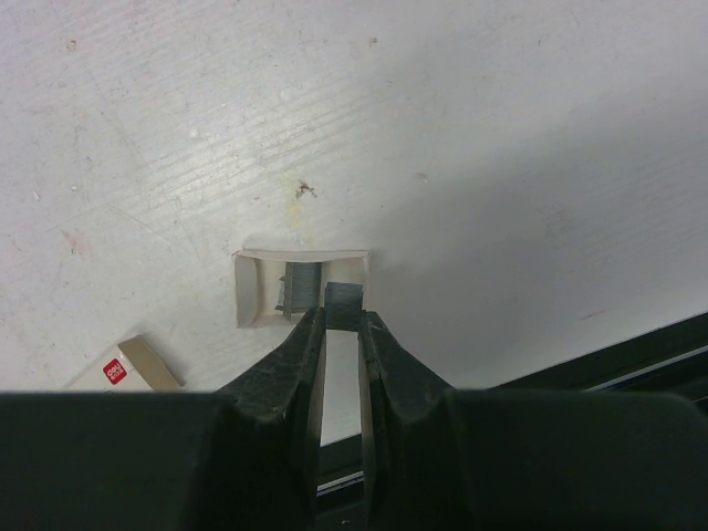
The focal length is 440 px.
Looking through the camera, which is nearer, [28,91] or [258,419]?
[258,419]

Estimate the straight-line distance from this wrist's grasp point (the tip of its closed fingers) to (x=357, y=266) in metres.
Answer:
0.032

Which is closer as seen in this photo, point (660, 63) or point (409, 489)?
point (409, 489)

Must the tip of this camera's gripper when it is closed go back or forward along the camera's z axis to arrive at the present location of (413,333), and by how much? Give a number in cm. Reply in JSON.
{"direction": "forward", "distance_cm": 3.0}

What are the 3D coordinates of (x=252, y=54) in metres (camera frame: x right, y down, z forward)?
(-0.037, -0.079, 0.163)

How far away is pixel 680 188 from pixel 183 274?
0.649 feet

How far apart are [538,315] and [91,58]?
203 millimetres

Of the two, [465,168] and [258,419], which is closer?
[258,419]

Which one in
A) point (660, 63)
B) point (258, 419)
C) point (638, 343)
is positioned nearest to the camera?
point (258, 419)

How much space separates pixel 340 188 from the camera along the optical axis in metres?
0.170

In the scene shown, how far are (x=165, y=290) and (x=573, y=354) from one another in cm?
17.1

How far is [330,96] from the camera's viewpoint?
164mm

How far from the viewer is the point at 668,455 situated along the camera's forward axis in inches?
1.21

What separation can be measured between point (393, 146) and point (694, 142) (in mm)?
111

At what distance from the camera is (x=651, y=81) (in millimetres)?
156

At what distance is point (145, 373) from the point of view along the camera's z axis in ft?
0.578

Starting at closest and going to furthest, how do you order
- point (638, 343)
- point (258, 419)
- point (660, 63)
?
point (258, 419), point (660, 63), point (638, 343)

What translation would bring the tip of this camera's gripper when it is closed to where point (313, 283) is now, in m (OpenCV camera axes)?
(-0.012, -0.011, 0.027)

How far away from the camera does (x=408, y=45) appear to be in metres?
0.159

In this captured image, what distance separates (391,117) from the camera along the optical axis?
6.46 inches

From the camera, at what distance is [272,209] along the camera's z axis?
174 millimetres

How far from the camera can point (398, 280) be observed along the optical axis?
17.6cm

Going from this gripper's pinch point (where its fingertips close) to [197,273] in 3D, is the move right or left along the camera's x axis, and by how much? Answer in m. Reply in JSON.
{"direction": "left", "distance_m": 0.061}

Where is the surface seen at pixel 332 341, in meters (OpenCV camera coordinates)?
(-0.008, 0.032, 0.182)

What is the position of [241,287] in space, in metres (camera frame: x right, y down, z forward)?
(-0.045, 0.010, 0.180)

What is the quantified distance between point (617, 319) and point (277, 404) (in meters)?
0.157

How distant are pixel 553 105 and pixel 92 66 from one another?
17.6 cm
